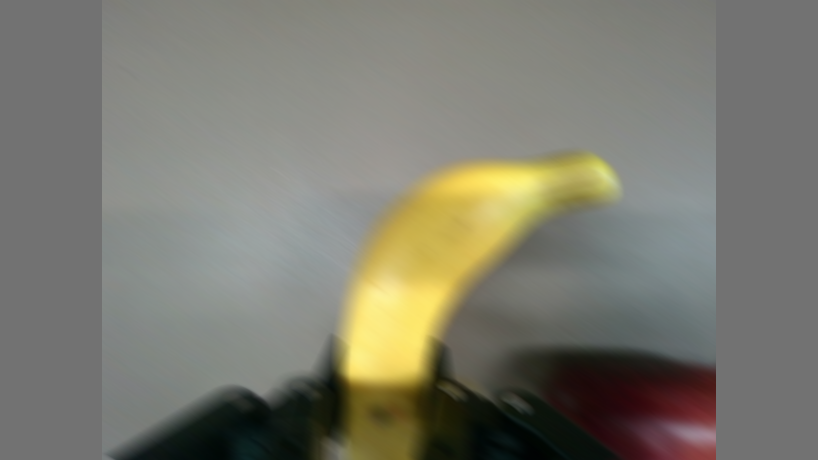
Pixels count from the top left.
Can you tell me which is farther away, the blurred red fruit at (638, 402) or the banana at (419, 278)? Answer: the blurred red fruit
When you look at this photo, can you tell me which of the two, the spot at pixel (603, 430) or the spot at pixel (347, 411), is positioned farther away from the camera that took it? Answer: the spot at pixel (603, 430)
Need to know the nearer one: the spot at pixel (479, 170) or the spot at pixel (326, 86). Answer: the spot at pixel (479, 170)
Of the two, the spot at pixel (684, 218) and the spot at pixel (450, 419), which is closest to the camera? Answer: the spot at pixel (450, 419)
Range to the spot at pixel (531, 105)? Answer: ~0.22 m
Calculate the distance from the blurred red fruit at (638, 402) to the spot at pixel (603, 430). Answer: ~0.02 m
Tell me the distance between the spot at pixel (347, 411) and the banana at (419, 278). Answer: ~0.05 m
